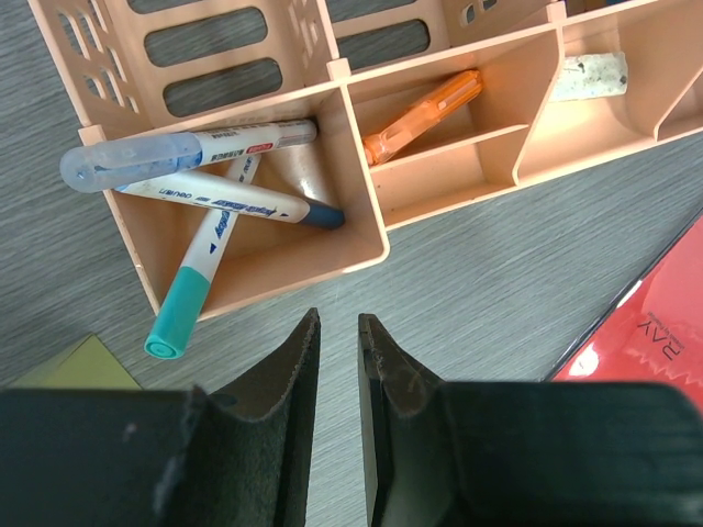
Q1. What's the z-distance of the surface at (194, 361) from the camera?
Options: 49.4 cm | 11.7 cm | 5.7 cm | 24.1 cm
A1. 24.1 cm

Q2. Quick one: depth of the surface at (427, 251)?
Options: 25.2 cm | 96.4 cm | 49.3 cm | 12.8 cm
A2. 25.2 cm

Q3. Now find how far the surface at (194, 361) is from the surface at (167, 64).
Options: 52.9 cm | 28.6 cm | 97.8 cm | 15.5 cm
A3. 15.5 cm

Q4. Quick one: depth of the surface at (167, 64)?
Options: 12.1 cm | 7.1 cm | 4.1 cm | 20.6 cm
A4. 20.6 cm

